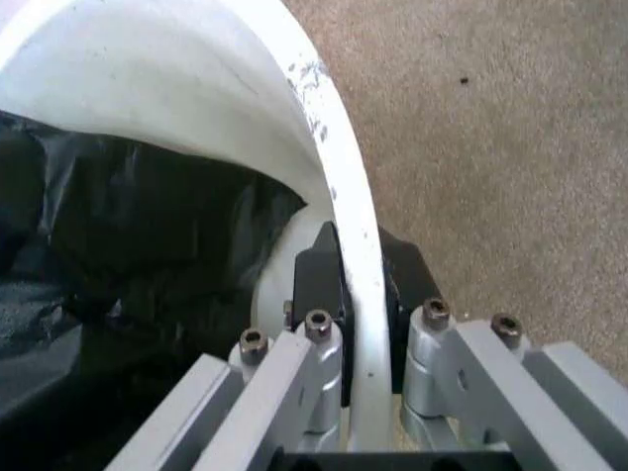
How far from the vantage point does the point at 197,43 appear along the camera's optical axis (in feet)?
0.51

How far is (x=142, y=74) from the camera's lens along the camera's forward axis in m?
0.18

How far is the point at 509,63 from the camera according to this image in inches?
12.97

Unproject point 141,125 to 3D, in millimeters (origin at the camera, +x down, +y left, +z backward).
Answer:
(-54, 112, -207)

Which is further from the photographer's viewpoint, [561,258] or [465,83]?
[465,83]

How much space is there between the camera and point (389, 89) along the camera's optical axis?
0.37 meters

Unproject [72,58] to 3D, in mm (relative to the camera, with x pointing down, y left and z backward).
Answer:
(-70, 128, -168)

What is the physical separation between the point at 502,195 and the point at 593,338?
0.386 feet

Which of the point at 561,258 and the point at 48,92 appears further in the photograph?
the point at 561,258

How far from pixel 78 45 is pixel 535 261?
1.197ft

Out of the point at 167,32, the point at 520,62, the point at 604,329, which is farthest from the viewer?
the point at 520,62

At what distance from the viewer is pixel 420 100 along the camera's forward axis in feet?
1.17

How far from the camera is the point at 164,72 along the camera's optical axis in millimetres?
177

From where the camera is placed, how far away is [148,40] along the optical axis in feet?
0.53

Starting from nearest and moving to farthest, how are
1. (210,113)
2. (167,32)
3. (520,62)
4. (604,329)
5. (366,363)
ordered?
(366,363)
(167,32)
(210,113)
(604,329)
(520,62)

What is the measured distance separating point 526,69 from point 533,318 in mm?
185

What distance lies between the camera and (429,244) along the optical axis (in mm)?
334

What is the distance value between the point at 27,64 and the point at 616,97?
1.455ft

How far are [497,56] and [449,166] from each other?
0.324 feet

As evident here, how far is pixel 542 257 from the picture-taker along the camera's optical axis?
296mm

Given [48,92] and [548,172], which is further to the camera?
[548,172]

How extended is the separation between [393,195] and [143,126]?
0.813 feet

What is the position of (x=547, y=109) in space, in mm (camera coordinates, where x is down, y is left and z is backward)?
(-92, -226, -312)
